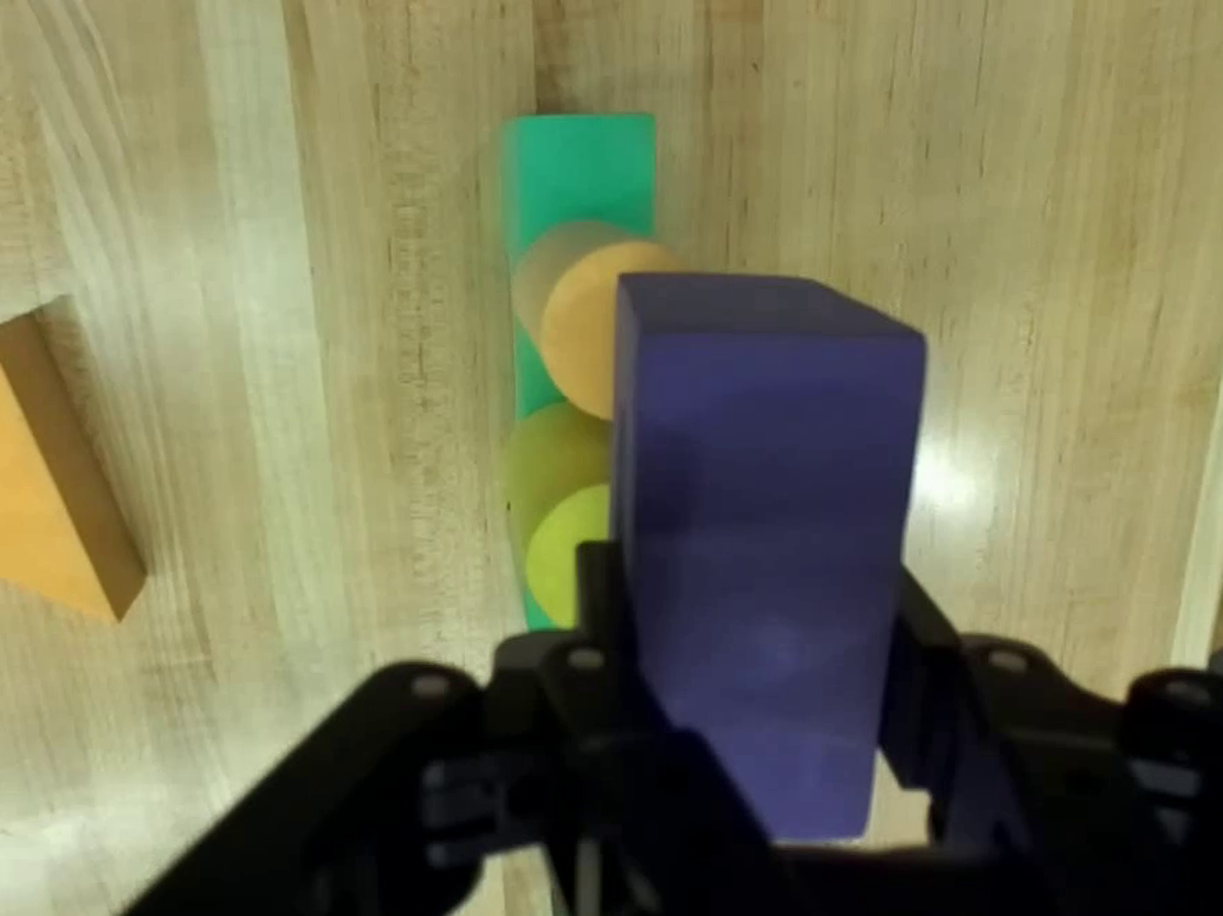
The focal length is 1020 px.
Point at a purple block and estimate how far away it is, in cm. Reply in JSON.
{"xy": [776, 460], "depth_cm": 13.9}
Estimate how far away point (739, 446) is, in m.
0.138
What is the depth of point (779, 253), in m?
0.368
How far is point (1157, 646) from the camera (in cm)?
44.6
